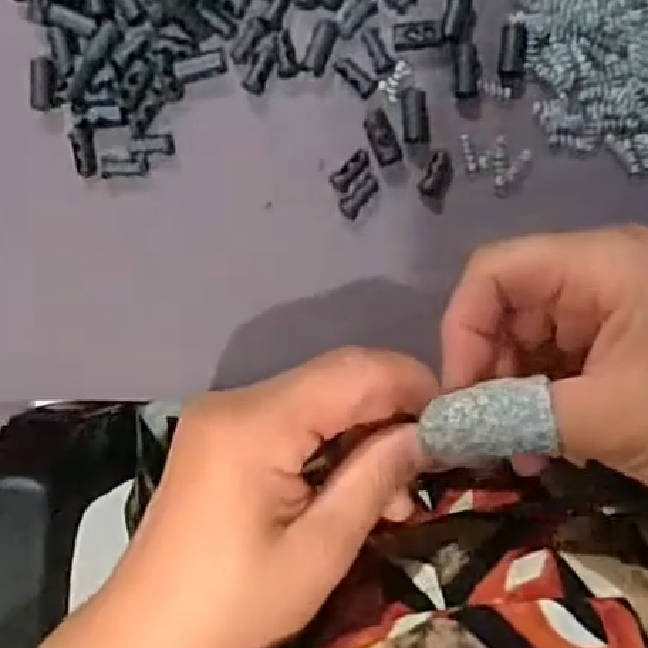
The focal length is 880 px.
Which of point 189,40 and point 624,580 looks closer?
point 624,580

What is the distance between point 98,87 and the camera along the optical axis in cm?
33.6

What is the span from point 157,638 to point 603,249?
0.17 metres

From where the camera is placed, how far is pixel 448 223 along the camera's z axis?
13.16 inches

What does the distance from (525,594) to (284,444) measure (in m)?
0.10

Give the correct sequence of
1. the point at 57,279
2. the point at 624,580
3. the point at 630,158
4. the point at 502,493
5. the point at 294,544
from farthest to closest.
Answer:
the point at 57,279 > the point at 502,493 > the point at 630,158 > the point at 624,580 > the point at 294,544

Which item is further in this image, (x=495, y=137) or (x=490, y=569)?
(x=495, y=137)

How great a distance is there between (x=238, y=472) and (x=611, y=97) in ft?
0.66

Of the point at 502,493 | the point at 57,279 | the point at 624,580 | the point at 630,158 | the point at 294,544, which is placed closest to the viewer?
the point at 294,544

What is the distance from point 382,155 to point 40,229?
0.31 metres

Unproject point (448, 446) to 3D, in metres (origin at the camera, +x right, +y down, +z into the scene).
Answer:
(0.037, 0.037, 0.263)

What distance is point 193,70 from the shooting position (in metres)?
0.34

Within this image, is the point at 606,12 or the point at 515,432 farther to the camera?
the point at 606,12

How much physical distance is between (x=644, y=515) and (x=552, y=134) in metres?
0.14

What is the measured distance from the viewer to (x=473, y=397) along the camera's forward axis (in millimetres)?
265

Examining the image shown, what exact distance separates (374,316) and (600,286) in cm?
10.0

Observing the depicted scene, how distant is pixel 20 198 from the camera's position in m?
0.56

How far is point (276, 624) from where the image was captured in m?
0.26

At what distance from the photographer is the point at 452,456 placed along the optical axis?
264 mm

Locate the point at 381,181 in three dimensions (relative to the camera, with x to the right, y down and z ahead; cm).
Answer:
(2.2, -5.4, 33.5)

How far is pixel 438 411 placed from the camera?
26.5 centimetres

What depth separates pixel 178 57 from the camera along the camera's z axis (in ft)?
1.11

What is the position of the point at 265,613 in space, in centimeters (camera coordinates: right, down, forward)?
(-1.7, 8.4, 25.4)
